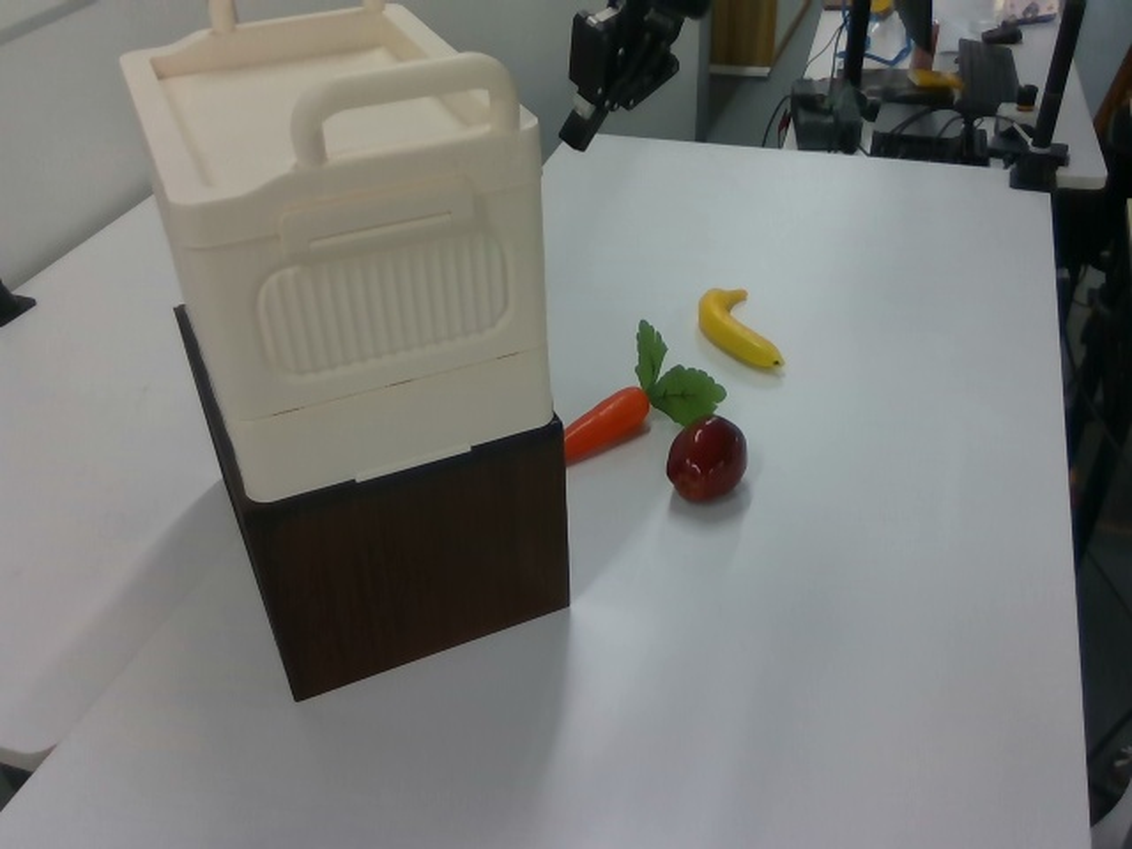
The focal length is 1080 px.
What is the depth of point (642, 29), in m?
0.802
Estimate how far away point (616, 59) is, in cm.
81.2
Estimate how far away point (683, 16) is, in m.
0.789
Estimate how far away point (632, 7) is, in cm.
78.3
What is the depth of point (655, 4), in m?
0.789
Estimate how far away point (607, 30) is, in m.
0.789
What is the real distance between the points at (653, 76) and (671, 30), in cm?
4.0
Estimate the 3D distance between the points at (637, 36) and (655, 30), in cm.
2.4
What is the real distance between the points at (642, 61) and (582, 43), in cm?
6.3
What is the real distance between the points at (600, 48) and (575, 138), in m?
0.084
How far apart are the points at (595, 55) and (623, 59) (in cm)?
3.5
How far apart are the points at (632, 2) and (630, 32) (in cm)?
2.3
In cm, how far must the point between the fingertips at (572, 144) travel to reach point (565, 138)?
0.8
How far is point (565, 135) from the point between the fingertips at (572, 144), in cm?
0.9
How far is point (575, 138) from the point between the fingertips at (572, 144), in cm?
1.4
